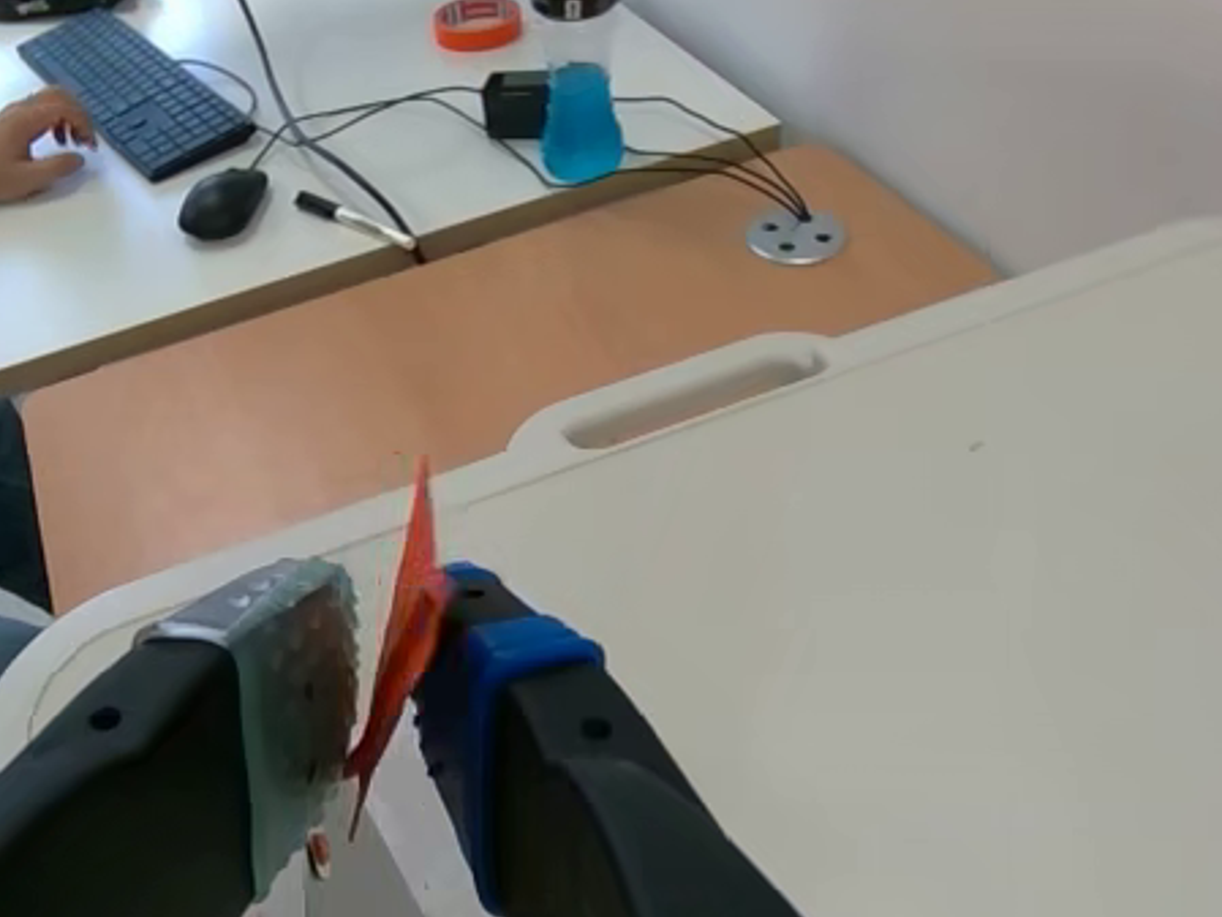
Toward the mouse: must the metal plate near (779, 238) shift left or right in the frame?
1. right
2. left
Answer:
2
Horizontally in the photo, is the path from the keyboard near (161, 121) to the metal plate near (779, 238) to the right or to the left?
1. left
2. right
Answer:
2
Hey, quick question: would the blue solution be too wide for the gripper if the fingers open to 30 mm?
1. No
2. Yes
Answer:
2
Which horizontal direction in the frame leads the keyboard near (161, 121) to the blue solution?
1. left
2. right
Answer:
2
